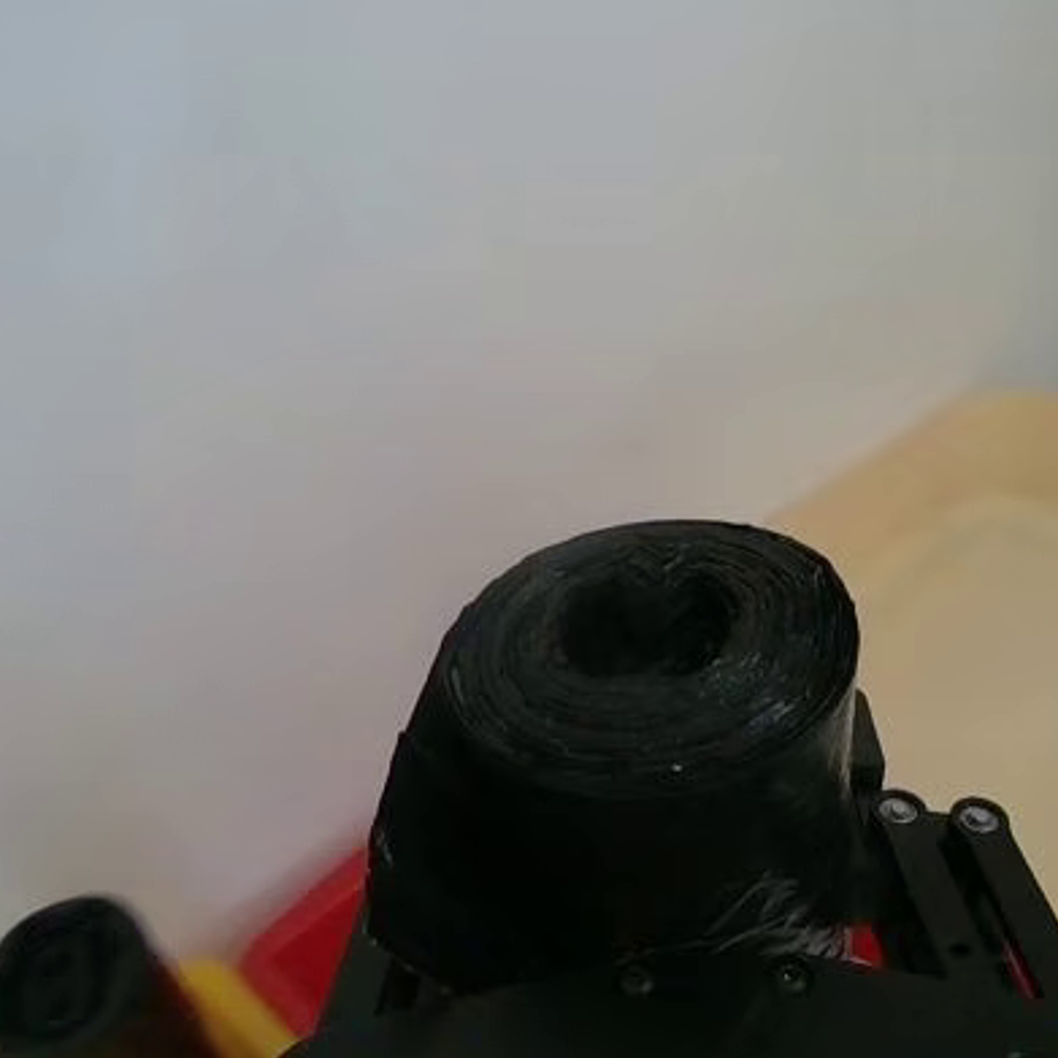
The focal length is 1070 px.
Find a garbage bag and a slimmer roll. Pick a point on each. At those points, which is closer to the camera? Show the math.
Garbage bag: pixel (631, 715), depth ≈ 11.9 cm
Slimmer roll: pixel (96, 1024), depth ≈ 23.4 cm
Depths: 11.9 < 23.4
Closer: garbage bag
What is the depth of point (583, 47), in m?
0.36
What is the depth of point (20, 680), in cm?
28.6
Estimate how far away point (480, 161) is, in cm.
34.8
